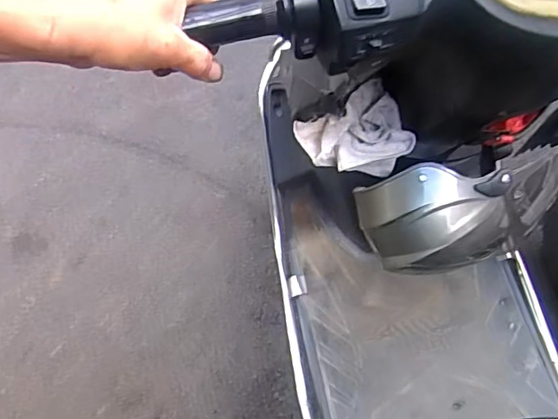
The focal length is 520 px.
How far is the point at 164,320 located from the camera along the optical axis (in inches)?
51.52

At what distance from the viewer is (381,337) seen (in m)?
0.94

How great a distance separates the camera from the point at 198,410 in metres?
1.20

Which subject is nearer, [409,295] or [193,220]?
[409,295]

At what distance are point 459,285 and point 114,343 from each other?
2.706 ft

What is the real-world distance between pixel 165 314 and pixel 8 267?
441 mm

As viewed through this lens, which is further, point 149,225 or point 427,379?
point 149,225

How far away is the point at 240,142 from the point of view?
1.59 meters

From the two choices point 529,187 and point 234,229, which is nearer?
point 529,187

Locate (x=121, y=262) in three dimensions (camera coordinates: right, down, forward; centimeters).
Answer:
(-42.1, 14.1, 138.3)

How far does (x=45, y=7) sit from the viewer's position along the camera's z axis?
0.34m

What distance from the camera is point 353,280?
1025 mm

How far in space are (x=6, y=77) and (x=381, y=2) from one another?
160.8cm

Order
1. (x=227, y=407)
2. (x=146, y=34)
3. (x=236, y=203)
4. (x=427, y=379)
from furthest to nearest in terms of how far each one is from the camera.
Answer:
1. (x=236, y=203)
2. (x=227, y=407)
3. (x=427, y=379)
4. (x=146, y=34)

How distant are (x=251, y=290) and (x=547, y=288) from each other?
0.77 meters

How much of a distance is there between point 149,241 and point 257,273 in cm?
31.5

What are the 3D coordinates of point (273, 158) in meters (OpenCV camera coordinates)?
(-0.010, -0.092, 0.937)

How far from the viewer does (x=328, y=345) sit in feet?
3.08

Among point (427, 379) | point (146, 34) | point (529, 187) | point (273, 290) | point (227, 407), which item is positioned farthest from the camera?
point (273, 290)

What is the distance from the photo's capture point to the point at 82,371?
1240 mm

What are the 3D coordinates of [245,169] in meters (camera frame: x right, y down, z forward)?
(-0.100, -0.119, 1.550)

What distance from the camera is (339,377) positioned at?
2.972 feet

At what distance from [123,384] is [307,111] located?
89.6 cm
